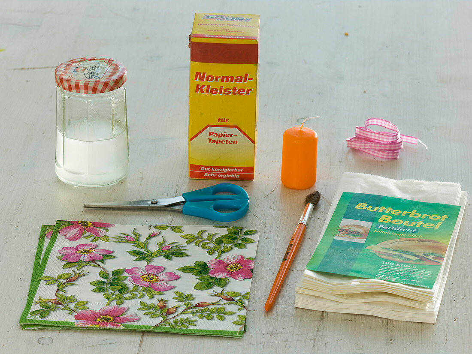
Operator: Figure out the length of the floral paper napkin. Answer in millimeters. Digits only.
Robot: 169
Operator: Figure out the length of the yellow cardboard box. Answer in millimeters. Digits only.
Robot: 143
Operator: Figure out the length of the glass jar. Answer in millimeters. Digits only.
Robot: 112
